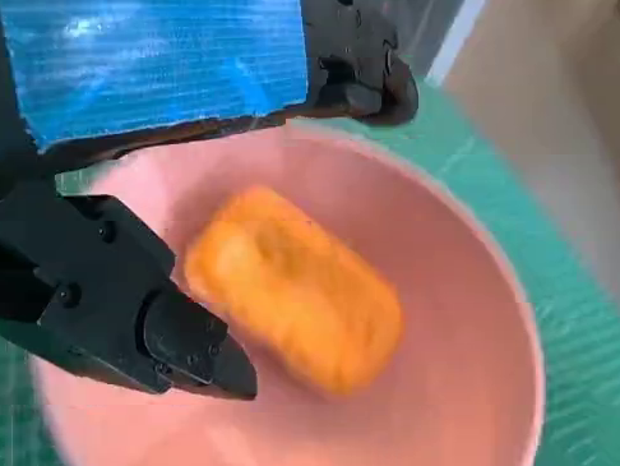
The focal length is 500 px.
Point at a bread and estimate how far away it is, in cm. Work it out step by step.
Location: (292, 289)
Opposite edges: (207, 224), (388, 363)
Apparent size = sqrt((388 - 207)^2 + (363 - 224)^2) = 228 px
Real size: about 11.5 cm
Distance from the camera = focal length * real size / apparent size = 500 * 11.5 / 228 = 25.2 cm
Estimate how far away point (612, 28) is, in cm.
303.4
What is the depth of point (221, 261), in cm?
24.3
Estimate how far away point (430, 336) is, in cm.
26.4
